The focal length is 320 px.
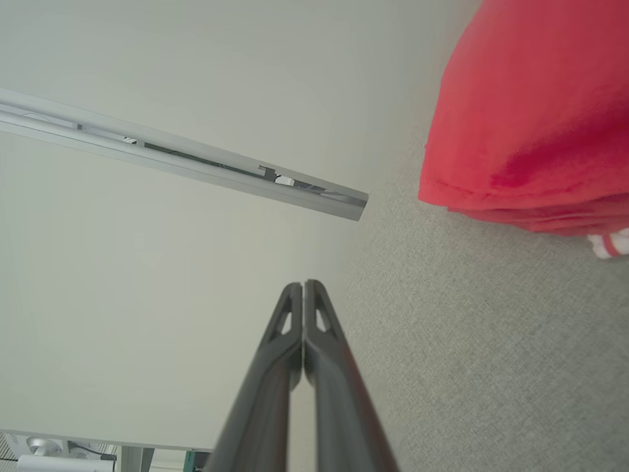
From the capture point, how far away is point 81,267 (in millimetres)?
762

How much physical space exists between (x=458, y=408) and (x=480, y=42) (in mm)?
223

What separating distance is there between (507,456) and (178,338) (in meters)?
0.882

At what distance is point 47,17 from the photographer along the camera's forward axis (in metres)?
0.554

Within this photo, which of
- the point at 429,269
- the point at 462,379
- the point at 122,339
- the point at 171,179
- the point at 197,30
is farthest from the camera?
the point at 122,339

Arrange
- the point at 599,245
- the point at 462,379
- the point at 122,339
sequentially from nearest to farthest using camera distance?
the point at 599,245 → the point at 462,379 → the point at 122,339

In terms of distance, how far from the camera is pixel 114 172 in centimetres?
68.5

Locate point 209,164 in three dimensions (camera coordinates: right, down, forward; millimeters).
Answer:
(-212, -142, 647)

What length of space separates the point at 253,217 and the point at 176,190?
7.11 inches

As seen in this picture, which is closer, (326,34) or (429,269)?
(429,269)

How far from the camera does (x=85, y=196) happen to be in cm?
69.8

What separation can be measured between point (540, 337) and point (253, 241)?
675mm

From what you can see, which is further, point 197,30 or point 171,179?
point 171,179

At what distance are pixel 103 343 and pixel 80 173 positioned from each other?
487mm

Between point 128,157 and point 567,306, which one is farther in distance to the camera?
point 128,157

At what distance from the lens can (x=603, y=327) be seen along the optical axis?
0.143m

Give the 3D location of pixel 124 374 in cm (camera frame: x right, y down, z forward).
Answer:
(-57.5, 41.6, 91.2)

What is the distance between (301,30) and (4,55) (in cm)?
54.8

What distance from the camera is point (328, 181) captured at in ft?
2.463

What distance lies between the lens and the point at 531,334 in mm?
173

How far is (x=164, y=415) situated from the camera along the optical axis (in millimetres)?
996

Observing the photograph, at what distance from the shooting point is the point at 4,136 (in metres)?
0.619

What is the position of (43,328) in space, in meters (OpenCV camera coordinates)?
(-0.745, 0.251, 0.821)
